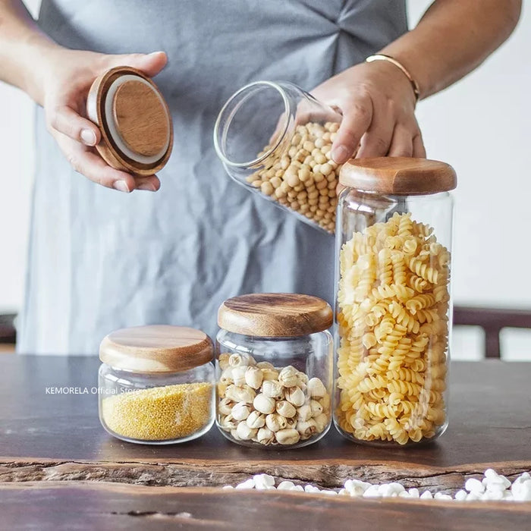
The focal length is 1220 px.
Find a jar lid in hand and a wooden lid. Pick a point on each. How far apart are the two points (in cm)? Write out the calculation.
Jar lid in hand: pixel (130, 120), depth ≈ 106.9 cm
Wooden lid: pixel (275, 314), depth ≈ 100.0 cm
Gap in the image plane ≈ 20.9 cm
Depth gap = 106.9 − 100.0 = 6.9 cm
Total distance = √(gap in the image plane² + depth gap²) = √(20.9² + 6.9²) = 22.0 cm
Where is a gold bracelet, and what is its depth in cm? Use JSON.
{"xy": [398, 66], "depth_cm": 118.9}
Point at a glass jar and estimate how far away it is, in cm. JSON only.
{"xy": [393, 299], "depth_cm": 98.5}
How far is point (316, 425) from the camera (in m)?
1.020
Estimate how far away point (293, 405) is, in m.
1.007
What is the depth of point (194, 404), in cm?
102.8
